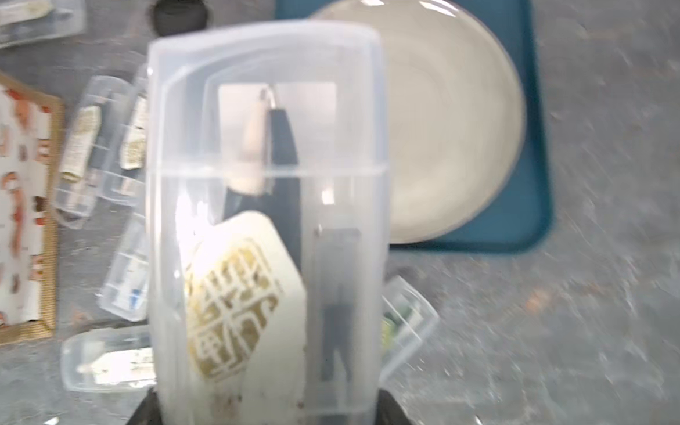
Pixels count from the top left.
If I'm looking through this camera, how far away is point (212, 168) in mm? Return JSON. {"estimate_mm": 66}
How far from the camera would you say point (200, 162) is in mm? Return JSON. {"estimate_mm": 65}
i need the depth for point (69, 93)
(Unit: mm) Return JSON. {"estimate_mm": 355}
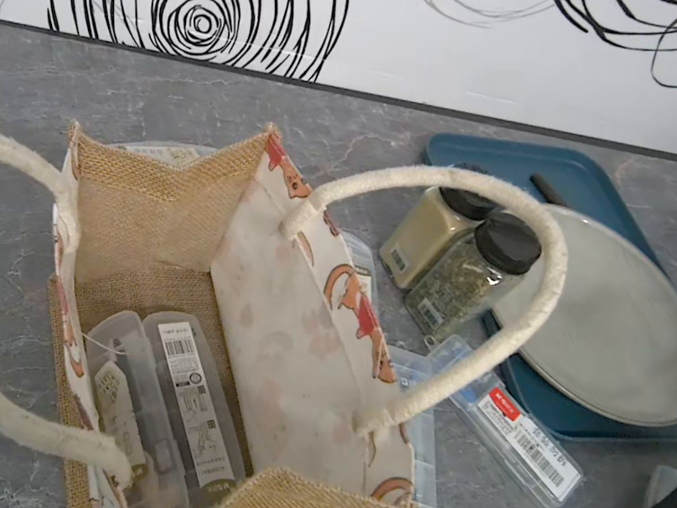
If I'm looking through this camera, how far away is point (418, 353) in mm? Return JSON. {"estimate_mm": 482}
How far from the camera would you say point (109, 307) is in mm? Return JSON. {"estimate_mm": 371}
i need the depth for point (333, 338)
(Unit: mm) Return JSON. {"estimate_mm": 321}
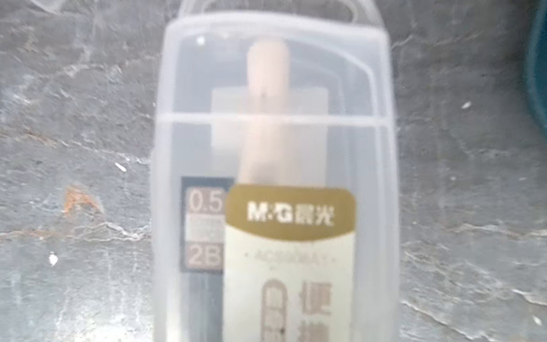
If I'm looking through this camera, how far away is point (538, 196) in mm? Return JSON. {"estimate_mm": 185}
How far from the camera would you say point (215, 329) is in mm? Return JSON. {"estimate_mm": 78}
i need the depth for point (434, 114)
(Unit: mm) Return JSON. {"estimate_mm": 188}
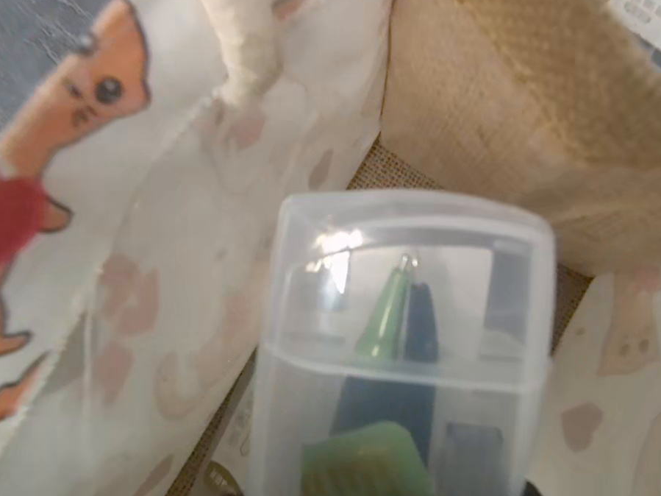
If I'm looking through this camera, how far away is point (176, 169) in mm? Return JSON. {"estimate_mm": 100}
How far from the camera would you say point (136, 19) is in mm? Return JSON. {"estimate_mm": 72}
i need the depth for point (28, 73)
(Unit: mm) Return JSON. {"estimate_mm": 231}
